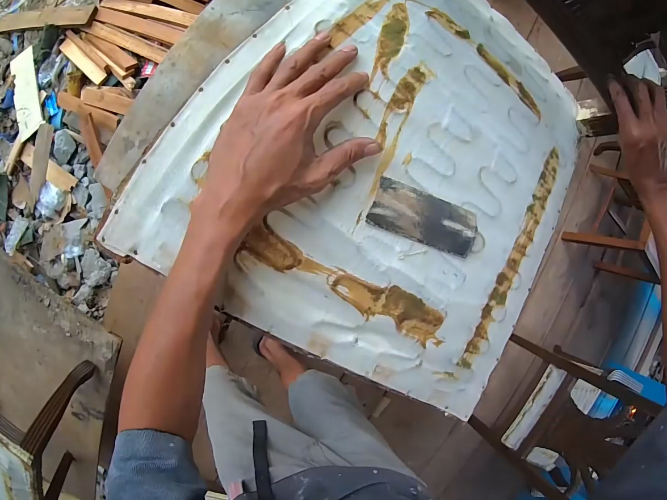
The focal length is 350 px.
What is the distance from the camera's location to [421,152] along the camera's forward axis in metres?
0.321

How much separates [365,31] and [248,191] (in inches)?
7.80

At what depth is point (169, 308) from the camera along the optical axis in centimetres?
24.6

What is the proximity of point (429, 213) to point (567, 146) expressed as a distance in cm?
25.6

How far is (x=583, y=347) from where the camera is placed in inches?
69.34

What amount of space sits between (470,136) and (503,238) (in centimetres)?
12.1

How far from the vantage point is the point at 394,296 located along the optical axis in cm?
34.1

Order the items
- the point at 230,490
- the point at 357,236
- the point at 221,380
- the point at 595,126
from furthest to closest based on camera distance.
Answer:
1. the point at 221,380
2. the point at 230,490
3. the point at 595,126
4. the point at 357,236

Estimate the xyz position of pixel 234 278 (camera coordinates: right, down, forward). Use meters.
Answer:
(-0.090, 0.025, 0.308)

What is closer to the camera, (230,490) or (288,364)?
(230,490)

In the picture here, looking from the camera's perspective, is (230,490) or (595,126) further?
(230,490)

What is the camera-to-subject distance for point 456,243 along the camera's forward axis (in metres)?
0.338

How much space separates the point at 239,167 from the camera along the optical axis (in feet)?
0.827

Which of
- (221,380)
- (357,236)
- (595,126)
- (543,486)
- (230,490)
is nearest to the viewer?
(357,236)

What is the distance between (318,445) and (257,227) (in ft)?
1.487

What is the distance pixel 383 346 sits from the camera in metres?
0.354

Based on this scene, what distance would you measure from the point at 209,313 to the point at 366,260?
14.9cm

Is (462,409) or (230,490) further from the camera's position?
(230,490)

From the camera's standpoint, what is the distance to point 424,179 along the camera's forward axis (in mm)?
327

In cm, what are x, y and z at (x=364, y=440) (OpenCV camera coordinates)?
(4.6, 34.8, 57.3)

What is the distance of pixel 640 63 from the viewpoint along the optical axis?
37.35 inches

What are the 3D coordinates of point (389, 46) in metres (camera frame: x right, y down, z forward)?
(0.048, -0.198, 0.297)

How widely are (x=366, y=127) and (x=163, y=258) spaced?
0.221 meters
